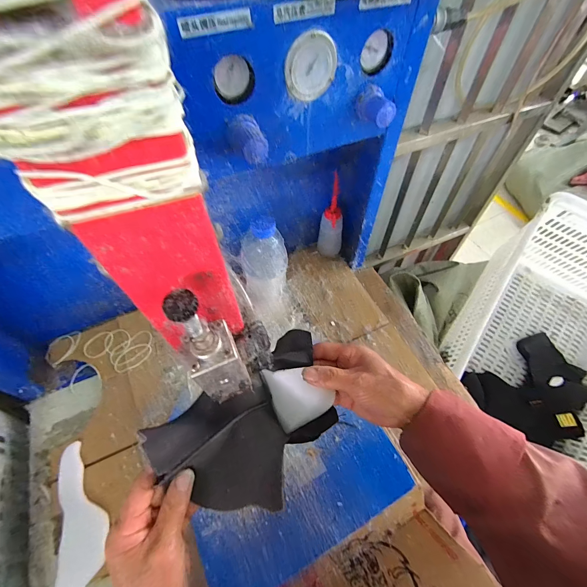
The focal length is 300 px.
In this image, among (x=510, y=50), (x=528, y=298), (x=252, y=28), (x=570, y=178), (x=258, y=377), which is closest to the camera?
(x=252, y=28)

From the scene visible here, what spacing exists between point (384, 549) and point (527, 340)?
649 mm

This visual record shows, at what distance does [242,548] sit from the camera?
15.45 inches

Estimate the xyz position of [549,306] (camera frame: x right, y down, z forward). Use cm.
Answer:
(71.9, 3.8, 83.9)

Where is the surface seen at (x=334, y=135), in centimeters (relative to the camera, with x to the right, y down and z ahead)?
(5.2, -20.1, 38.0)

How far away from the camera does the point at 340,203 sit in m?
0.628

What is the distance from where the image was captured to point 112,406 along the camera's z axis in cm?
49.6

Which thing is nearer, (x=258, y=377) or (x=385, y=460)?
(x=258, y=377)

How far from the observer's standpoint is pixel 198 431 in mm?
312

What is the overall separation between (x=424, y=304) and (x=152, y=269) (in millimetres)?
615

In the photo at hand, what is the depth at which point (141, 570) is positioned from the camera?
25.0 cm

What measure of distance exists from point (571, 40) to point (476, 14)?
9.44 inches

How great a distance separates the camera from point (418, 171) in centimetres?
78.7

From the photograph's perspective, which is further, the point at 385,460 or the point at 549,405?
the point at 549,405

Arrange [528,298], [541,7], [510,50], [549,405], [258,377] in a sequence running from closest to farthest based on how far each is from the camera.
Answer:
[258,377] → [541,7] → [510,50] → [549,405] → [528,298]

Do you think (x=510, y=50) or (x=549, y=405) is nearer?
(x=510, y=50)

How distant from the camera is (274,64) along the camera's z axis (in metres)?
0.289

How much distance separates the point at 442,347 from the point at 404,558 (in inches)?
18.42

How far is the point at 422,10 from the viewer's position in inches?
12.30

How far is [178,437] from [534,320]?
94.9 centimetres

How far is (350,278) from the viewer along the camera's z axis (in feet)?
2.100

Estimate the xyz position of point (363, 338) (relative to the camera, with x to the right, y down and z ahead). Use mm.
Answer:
(132, 84, 563)

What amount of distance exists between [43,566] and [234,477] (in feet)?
1.110
